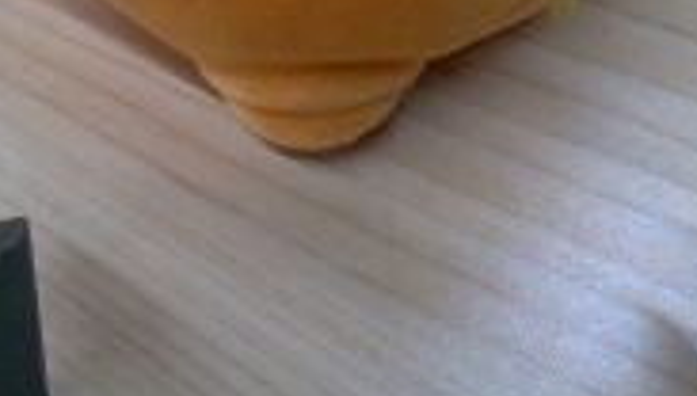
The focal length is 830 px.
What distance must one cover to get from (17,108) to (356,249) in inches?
2.17

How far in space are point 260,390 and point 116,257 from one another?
0.027 meters

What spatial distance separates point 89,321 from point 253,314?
0.021 m

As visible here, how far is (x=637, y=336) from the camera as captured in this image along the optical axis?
108 mm

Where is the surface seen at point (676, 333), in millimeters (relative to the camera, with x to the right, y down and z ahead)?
(42, 17, 108)

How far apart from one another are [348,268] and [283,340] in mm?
13

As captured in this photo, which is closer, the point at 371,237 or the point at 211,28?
the point at 211,28

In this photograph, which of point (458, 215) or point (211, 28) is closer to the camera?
point (211, 28)

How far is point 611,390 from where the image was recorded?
10.5 centimetres

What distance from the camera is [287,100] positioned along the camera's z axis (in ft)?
0.343

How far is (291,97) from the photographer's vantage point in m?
0.104

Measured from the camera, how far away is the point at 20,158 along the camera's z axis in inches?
4.63

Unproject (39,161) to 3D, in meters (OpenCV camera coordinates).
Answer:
(-0.045, -0.005, 0.117)

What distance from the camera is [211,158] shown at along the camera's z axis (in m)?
0.119

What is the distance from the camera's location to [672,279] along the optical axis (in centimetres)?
11.2

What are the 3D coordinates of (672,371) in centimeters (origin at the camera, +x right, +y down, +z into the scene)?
(4.1, 2.2, 10.6)

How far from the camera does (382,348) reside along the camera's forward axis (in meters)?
0.106

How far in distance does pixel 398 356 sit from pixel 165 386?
29 mm

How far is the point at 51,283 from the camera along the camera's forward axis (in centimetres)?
10.9
